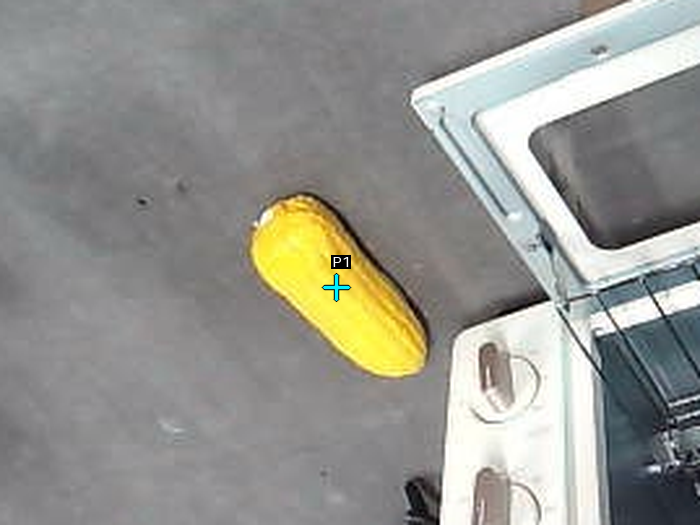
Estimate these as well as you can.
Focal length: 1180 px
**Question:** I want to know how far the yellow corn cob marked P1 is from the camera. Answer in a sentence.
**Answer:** The estimated depth of the yellow corn cob marked P1 from the camera is 23.4 inches.

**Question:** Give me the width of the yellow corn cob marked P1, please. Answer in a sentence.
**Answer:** The yellow corn cob marked P1 has a width of 1.8 inches.

